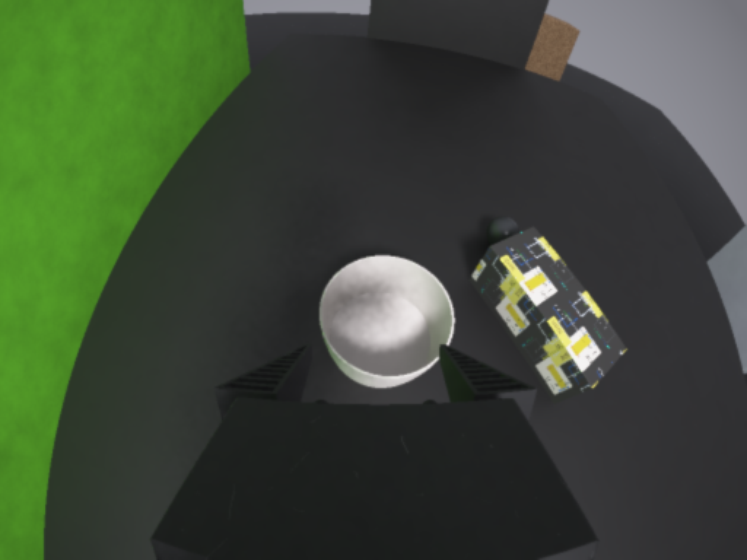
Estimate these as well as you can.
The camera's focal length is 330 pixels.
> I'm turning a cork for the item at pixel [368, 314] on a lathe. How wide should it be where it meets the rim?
0.11 m
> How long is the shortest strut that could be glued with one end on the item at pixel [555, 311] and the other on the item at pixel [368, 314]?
0.07 m
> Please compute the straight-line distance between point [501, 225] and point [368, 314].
0.19 m
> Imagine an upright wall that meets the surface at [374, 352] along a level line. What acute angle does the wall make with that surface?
90°
